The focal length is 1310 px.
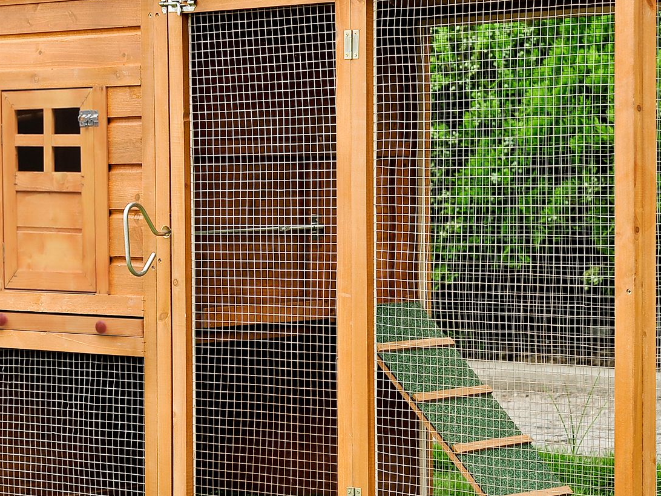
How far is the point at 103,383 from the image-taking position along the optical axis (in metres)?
5.67

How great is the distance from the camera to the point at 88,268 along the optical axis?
16.2ft

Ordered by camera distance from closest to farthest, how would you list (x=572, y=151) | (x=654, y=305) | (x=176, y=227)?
(x=654, y=305)
(x=176, y=227)
(x=572, y=151)

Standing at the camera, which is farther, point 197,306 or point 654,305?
point 197,306

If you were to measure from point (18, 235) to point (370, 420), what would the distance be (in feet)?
5.37

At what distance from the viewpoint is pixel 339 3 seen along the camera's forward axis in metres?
4.36

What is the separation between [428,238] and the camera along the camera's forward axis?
5.13 m

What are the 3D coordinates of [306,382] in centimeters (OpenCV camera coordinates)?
(-11, 64, 620)

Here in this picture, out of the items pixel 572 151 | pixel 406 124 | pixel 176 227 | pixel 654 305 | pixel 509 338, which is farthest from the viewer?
pixel 509 338

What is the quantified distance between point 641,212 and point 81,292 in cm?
221

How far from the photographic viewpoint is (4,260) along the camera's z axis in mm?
5120

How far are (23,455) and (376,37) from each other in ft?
7.73

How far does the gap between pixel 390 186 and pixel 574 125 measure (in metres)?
1.44

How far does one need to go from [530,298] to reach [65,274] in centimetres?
363

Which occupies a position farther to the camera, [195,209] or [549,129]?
[549,129]

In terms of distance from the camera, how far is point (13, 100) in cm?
508

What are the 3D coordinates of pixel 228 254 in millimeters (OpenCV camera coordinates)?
(-393, 26, 5069)

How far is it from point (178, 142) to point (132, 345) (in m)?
0.77

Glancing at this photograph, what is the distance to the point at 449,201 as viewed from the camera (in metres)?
7.57

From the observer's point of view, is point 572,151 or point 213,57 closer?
point 213,57

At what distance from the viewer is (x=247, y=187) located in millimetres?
5186

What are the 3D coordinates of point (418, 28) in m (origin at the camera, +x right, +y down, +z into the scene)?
(0.36, -0.89, 5.29)

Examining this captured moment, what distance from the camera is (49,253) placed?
5.02m
